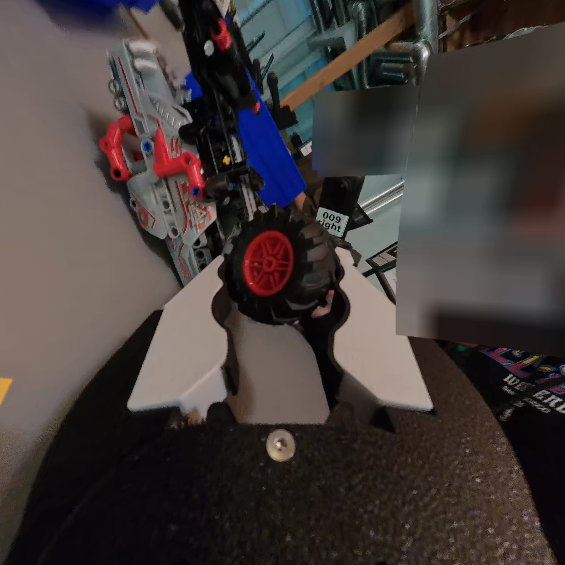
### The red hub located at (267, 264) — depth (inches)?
roughly 4.5 in

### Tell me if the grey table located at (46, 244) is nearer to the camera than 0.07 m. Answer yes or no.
no

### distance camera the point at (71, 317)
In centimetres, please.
roughly 9.6 cm

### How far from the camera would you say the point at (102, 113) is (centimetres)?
roughly 17.3 cm

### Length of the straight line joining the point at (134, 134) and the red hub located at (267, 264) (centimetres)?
roughly 11.5 cm

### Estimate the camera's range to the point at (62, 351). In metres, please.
roughly 0.088 m

